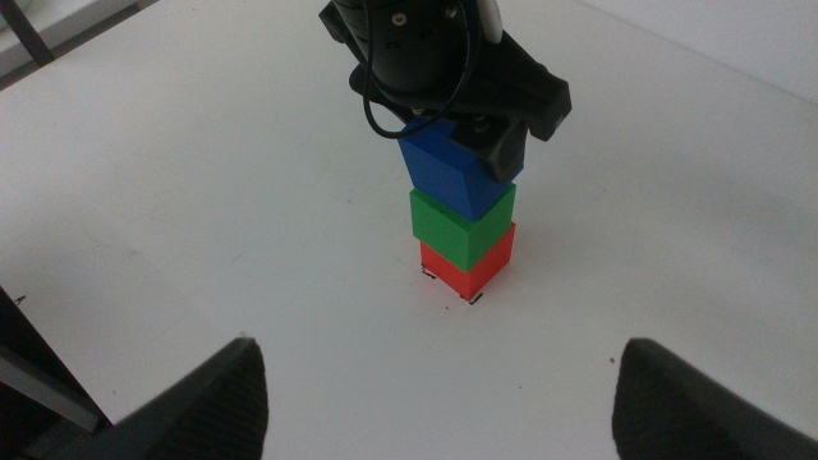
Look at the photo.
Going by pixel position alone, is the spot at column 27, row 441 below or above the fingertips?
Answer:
The spot at column 27, row 441 appears below the fingertips in the photo.
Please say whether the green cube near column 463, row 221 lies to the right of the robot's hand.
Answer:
Yes.
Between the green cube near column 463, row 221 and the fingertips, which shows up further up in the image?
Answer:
The green cube near column 463, row 221 is further up in the image.
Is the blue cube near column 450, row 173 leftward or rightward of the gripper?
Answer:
It's right for the blue cube near column 450, row 173.
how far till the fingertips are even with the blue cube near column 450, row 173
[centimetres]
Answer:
21.4 centimetres ahead.
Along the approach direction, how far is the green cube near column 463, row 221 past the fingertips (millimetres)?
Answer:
248 millimetres along the approach axis.
